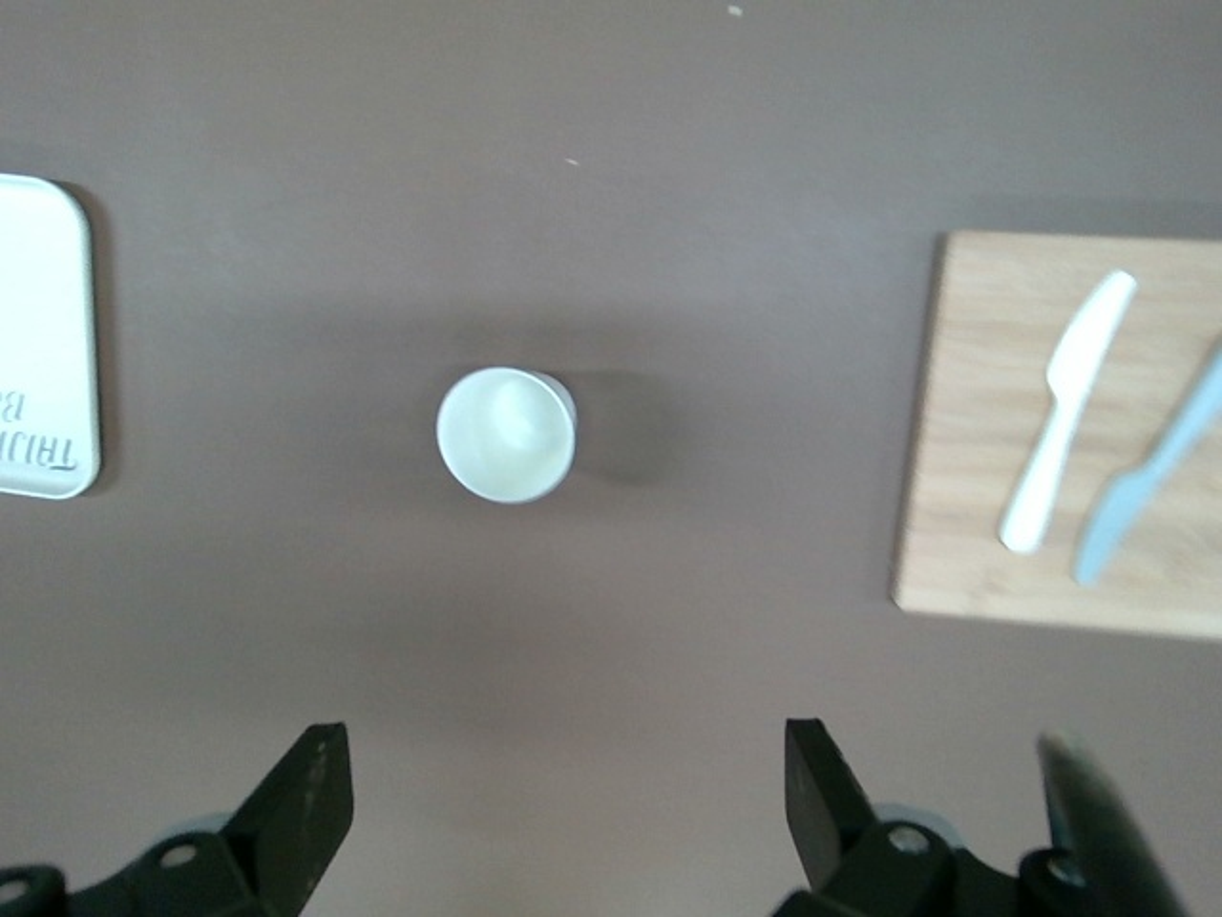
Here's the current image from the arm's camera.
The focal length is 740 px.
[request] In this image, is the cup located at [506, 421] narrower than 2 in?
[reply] No
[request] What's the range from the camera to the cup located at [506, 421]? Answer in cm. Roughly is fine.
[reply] Roughly 47 cm
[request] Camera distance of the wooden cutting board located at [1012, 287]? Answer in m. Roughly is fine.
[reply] Roughly 0.43 m
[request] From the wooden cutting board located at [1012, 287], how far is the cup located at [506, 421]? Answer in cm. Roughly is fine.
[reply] Roughly 32 cm
